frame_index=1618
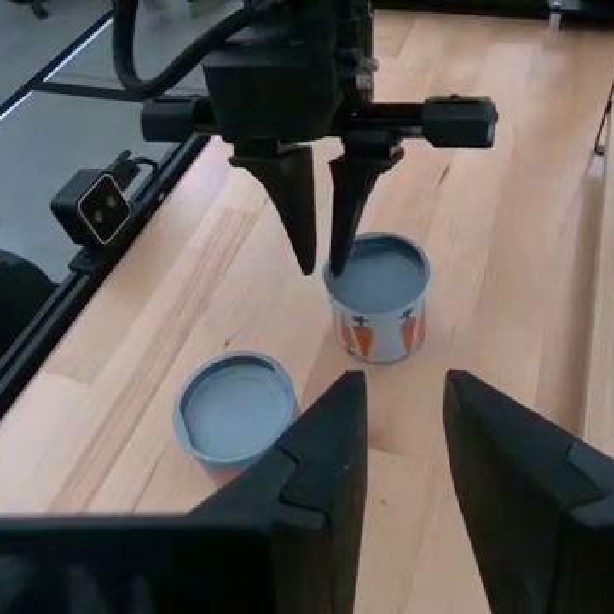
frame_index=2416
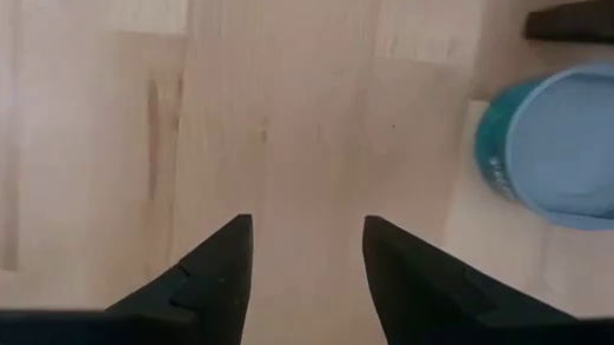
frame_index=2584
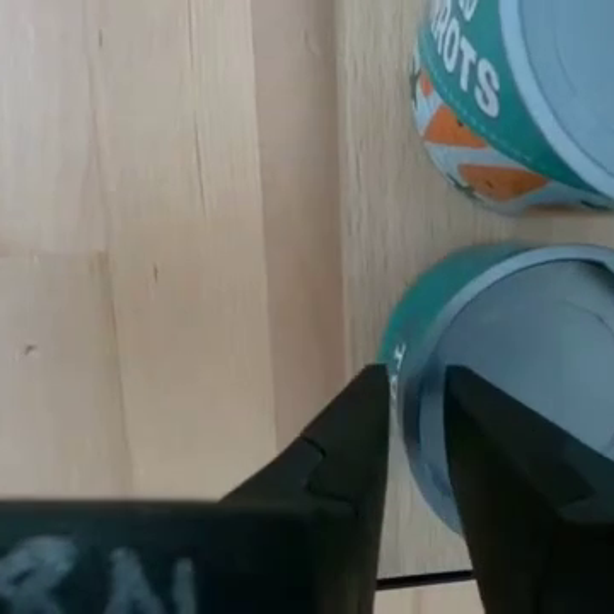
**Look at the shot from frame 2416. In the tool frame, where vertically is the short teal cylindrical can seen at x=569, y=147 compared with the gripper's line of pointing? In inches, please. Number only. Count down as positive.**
-0.4

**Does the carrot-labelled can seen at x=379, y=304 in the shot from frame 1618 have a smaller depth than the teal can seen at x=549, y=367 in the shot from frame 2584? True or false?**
false

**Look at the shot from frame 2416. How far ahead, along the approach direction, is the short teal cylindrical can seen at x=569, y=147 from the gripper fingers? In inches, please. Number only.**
2.0

